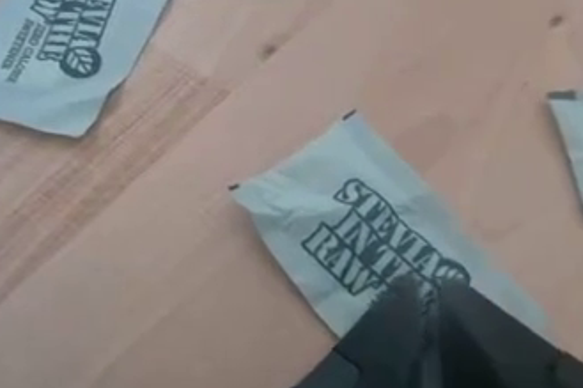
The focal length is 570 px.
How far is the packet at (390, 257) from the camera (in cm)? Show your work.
Real size ≈ 2.6 cm
Edges: (323, 320), (445, 207)
Size in pixels = √((445 - 323)² + (320 - 207)²) = 166 px
Depth = focal length × real size / size in pixels = 570 × 2.6 / 166 = 8.9 cm
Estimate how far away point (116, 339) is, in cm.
7.6
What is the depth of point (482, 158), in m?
0.09
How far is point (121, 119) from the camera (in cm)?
9.0
